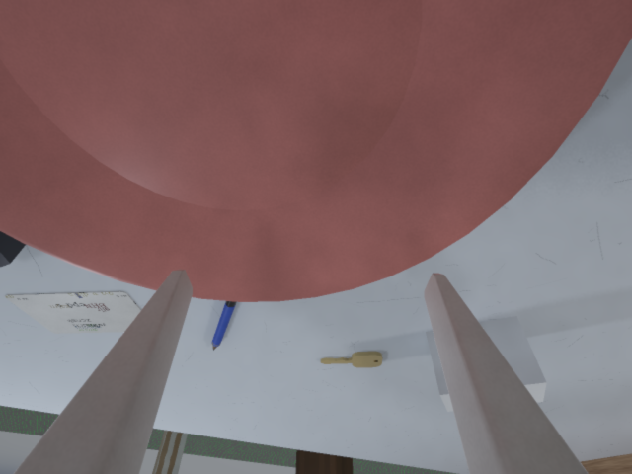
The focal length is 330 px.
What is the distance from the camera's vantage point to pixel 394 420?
42.7 centimetres

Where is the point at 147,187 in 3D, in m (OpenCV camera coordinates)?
(-0.077, -0.023, 0.151)

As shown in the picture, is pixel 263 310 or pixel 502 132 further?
pixel 263 310

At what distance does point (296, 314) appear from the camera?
0.785 ft

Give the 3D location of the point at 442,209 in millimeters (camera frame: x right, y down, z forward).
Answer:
(54, -11, 141)

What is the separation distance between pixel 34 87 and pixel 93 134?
0.073 feet

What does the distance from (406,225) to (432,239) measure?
0.01 meters

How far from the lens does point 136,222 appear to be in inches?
6.29

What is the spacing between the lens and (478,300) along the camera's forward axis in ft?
0.73

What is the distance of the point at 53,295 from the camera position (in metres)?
0.22

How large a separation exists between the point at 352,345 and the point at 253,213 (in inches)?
6.36

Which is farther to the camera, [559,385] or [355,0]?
[559,385]

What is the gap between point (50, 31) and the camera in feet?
0.35

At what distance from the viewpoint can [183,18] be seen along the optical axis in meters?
0.10

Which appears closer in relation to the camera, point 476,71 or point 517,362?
point 476,71

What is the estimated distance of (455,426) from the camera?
443 millimetres

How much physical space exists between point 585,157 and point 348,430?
1.470ft
